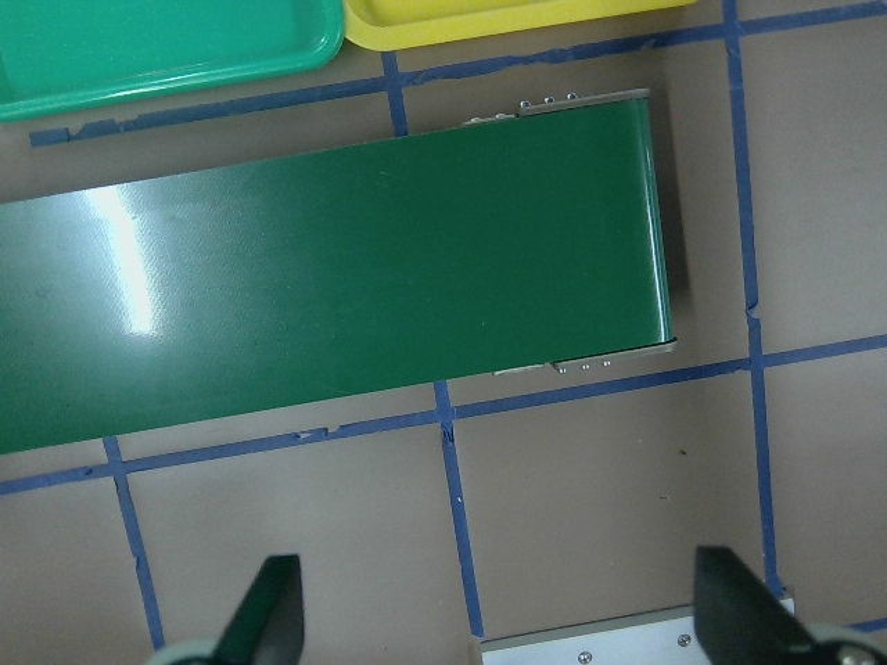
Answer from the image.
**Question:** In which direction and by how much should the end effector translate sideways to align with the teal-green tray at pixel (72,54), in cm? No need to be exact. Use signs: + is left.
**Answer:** 26

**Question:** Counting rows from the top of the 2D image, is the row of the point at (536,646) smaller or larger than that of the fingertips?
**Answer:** larger

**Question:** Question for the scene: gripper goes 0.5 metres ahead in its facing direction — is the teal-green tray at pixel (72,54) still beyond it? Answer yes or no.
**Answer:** no

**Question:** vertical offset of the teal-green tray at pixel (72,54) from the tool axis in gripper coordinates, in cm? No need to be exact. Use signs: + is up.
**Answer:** 21

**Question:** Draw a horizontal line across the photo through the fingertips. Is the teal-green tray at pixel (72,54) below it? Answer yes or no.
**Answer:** no

